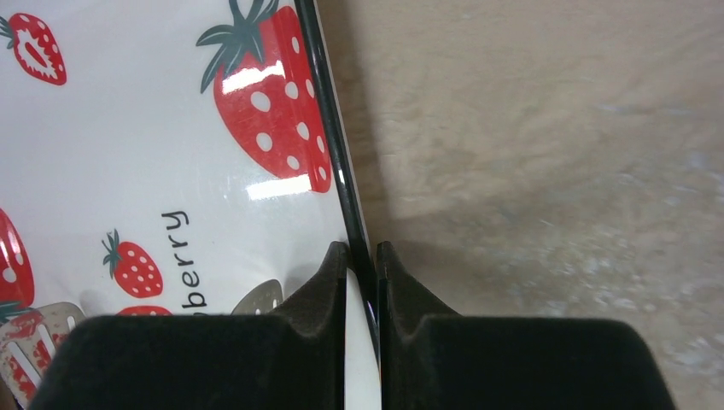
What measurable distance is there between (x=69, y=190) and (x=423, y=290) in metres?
0.199

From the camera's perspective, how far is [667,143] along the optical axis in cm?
11.5

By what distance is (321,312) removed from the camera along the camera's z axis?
0.079 m

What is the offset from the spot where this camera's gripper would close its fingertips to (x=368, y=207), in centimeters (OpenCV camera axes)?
(0.1, -1.7, 0.1)

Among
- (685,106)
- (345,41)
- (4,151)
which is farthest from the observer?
(4,151)

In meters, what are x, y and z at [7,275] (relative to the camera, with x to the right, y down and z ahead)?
(-0.216, 0.039, 0.218)

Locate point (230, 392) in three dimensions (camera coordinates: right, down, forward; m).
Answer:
(-0.012, 0.015, 0.030)

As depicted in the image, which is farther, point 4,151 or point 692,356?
point 4,151

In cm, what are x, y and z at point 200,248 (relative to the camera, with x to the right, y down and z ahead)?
(-8.0, 1.9, 17.5)

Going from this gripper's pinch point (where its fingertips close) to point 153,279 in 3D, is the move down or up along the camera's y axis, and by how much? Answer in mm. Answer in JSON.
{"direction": "down", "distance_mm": 20}

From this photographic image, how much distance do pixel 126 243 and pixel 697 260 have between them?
243 millimetres

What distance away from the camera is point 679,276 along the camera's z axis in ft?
0.398

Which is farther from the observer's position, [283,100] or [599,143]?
[283,100]

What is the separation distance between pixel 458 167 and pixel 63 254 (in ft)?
0.716

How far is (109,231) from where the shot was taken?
7.47 inches

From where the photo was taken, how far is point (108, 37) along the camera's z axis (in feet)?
0.528

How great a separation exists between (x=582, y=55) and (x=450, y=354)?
0.401 ft

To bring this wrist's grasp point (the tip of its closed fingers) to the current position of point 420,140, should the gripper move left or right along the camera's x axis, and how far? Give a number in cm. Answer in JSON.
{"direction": "right", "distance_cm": 2.1}

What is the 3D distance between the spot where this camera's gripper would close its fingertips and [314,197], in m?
0.029

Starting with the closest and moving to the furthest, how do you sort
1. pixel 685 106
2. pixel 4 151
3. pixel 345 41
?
pixel 685 106 < pixel 345 41 < pixel 4 151

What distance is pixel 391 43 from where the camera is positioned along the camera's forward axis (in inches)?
5.31

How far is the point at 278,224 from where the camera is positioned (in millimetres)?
159

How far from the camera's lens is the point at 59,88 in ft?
0.577

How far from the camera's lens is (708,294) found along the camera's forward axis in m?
0.120

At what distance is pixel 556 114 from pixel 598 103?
0.013 meters

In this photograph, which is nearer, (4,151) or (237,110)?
(237,110)

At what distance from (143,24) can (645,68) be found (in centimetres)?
18.9
